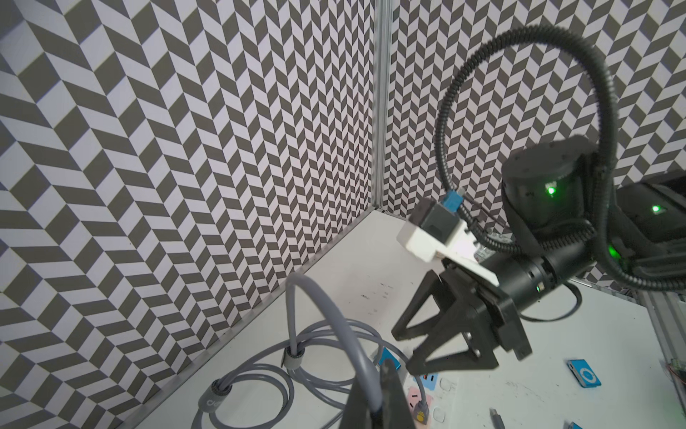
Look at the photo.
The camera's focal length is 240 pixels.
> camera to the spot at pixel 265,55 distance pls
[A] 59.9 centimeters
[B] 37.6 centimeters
[B] 37.6 centimeters
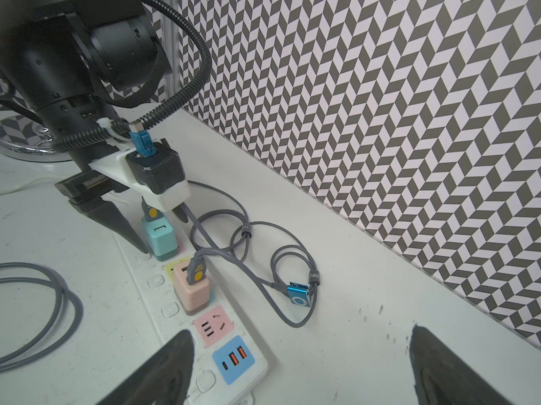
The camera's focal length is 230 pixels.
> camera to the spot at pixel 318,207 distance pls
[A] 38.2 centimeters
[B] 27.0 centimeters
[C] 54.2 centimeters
[C] 54.2 centimeters
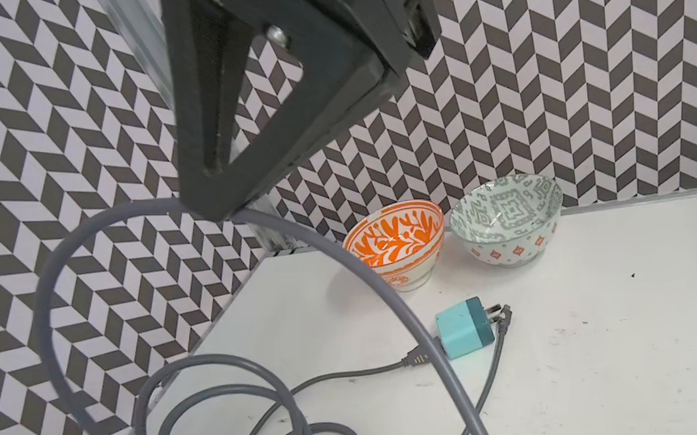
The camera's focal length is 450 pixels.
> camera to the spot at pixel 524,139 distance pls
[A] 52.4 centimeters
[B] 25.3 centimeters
[A] 52.4 centimeters
